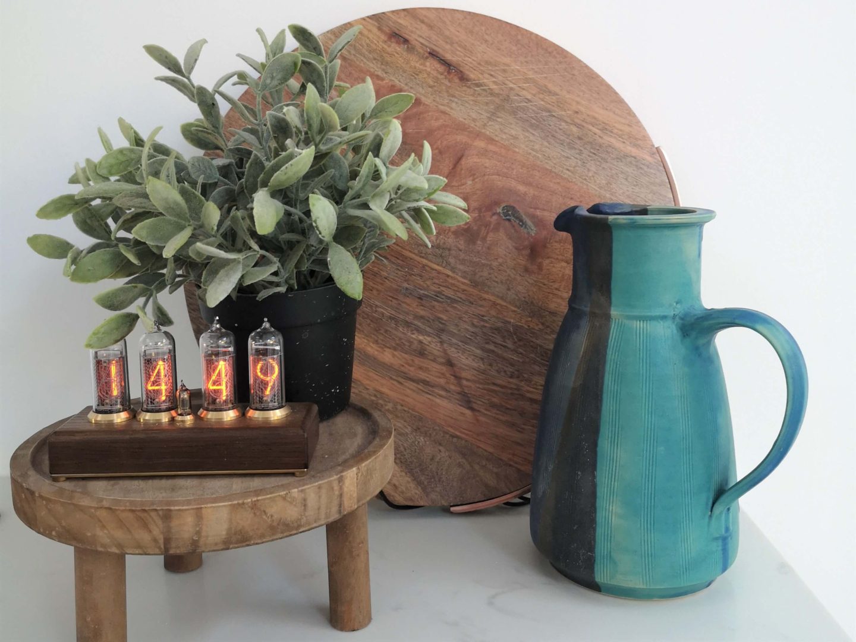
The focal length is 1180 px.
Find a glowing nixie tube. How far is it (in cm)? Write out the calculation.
Location: (218, 374)
Edge pixels: (216, 317), (220, 420)
Size in pixels = √((220 - 216)² + (420 - 317)²) = 103 px
Physical size ≈ 6.0 cm
Depth = focal length × physical size / size in pixels = 1180 × 6.0 / 103 = 68.7 cm
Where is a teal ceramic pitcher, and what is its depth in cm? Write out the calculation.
Location: (644, 412)
Edge pixels: (640, 597), (647, 207)
Size in pixels = √((647 - 640)² + (597 - 207)²) = 390 px
Physical size ≈ 23.5 cm
Depth = focal length × physical size / size in pixels = 1180 × 23.5 / 390 = 71.1 cm
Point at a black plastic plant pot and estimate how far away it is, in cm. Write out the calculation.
Location: (302, 342)
Edge pixels: (200, 301), (352, 373)
Size in pixels = √((352 - 200)² + (373 - 301)²) = 168 px
Physical size ≈ 10.1 cm
Depth = focal length × physical size / size in pixels = 1180 × 10.1 / 168 = 70.9 cm
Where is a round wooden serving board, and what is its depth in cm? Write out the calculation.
Location: (490, 262)
Edge pixels: (446, 505), (511, 25)
Size in pixels = √((511 - 446)² + (505 - 25)²) = 484 px
Physical size ≈ 34.2 cm
Depth = focal length × physical size / size in pixels = 1180 × 34.2 / 484 = 83.4 cm
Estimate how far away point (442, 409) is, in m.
0.84
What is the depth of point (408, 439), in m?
0.84
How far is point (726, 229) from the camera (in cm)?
88.5
